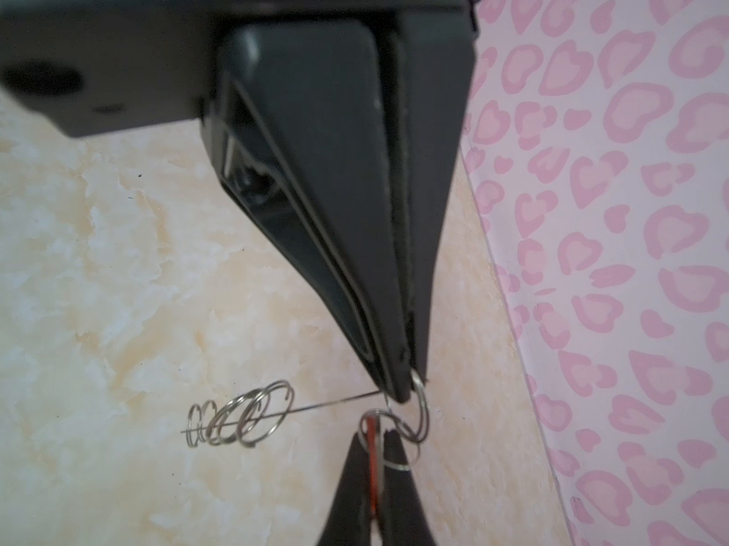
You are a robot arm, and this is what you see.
Between the point at [555, 78] and the point at [352, 469], the one lying at greater depth is the point at [555, 78].
Taking depth into account, the point at [271, 424] and the point at [477, 460] are 28.8 centimetres apart.
The image puts the point at [271, 424] at a depth of 28.6 centimetres.
From the lens, the point at [625, 154] is about 41.5 centimetres away.
Seen from the camera, the point at [477, 460] lies at a depth of 40.9 centimetres.
